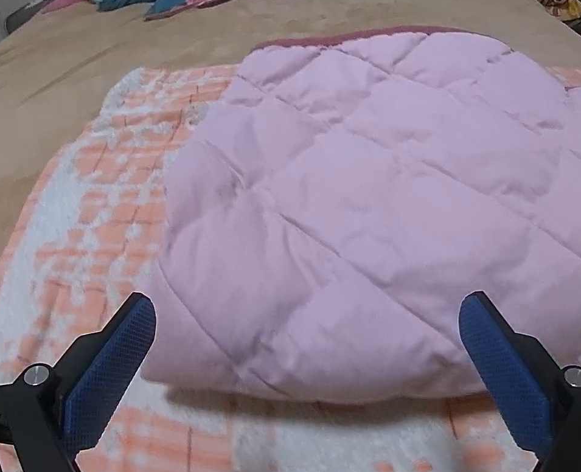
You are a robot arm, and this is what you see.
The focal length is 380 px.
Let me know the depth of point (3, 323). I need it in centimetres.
24.4 cm
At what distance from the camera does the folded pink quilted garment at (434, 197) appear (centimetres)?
18.2 cm
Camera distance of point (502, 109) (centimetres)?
20.9 cm
